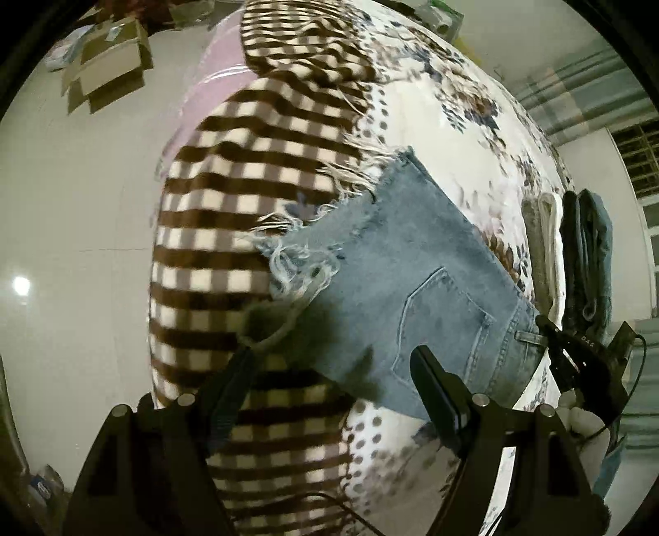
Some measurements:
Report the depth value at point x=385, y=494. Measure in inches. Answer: About 8 inches.
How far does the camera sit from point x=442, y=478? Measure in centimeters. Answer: It's 25 centimeters away.
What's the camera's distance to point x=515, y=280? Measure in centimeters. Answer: Looks like 36 centimeters.
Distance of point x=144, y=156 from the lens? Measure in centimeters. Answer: Roughly 54 centimeters.
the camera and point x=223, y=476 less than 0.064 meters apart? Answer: no
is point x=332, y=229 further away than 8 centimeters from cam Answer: yes
